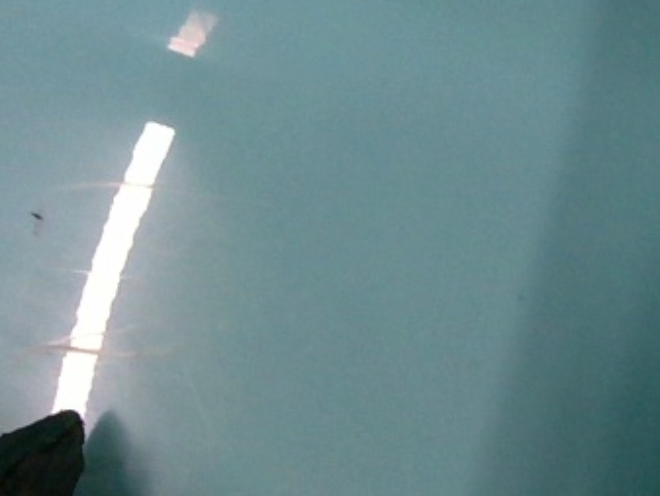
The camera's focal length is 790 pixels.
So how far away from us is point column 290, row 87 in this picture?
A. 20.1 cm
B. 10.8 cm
B
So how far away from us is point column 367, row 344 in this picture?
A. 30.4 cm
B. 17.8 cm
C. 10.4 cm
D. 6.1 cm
C
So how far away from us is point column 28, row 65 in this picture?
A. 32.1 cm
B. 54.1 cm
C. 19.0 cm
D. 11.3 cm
D
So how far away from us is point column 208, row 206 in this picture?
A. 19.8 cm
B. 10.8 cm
B
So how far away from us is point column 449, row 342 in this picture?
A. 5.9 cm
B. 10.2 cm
B
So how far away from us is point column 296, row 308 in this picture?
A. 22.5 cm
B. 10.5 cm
B
